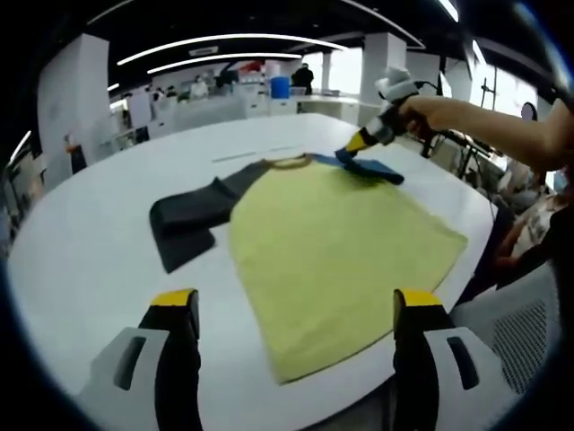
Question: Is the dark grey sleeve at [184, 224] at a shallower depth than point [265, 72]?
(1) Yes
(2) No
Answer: (1)

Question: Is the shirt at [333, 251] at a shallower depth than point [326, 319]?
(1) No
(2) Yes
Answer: (1)

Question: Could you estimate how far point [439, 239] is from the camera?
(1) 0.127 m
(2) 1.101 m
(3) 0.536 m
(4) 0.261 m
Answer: (4)

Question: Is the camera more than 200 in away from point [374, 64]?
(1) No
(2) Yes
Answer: (1)

